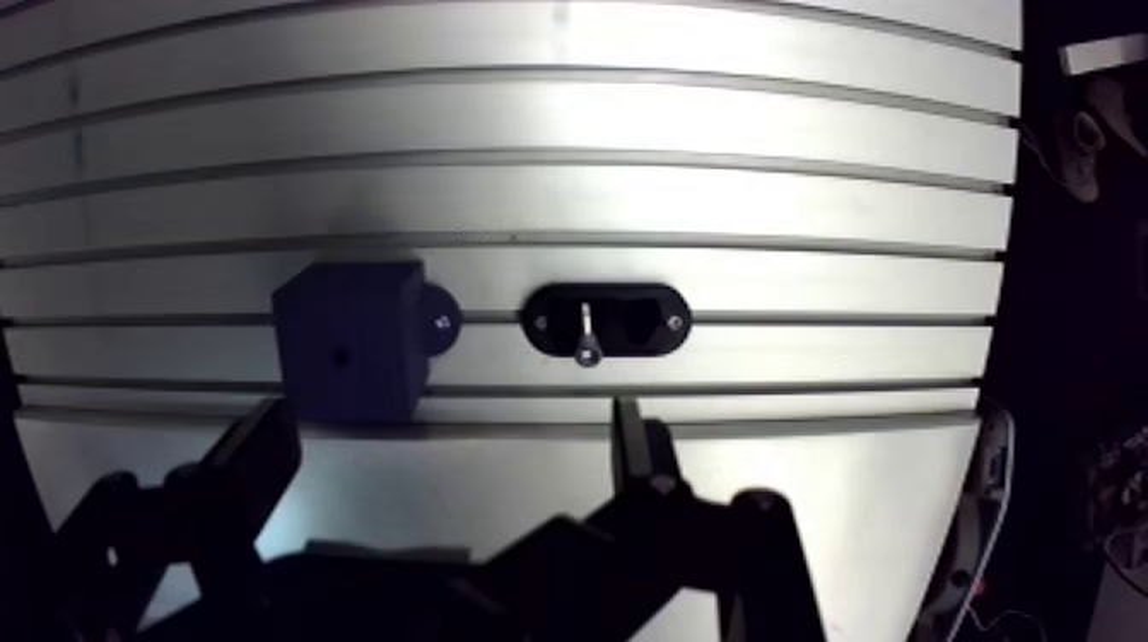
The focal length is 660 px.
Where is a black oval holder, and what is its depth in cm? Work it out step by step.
Location: (610, 320)
Edges: (520, 323), (692, 323)
Size in pixels = 692 - 520 = 172 px
Actual size ≈ 10.6 cm
Distance = focal length * actual size / size in pixels = 660 * 10.6 / 172 = 40.7 cm
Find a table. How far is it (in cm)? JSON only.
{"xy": [684, 105], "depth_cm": 36.7}
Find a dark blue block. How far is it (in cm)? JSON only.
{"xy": [351, 337], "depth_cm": 33.6}
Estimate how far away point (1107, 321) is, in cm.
143.6
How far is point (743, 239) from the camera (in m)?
0.400
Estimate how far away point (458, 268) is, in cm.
39.6
